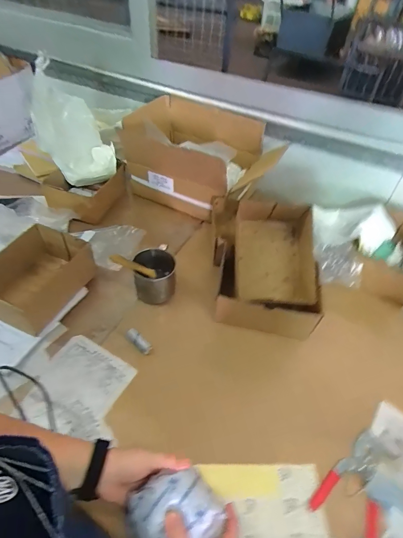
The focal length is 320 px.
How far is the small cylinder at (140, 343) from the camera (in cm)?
61.9
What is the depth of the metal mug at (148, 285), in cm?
69.4
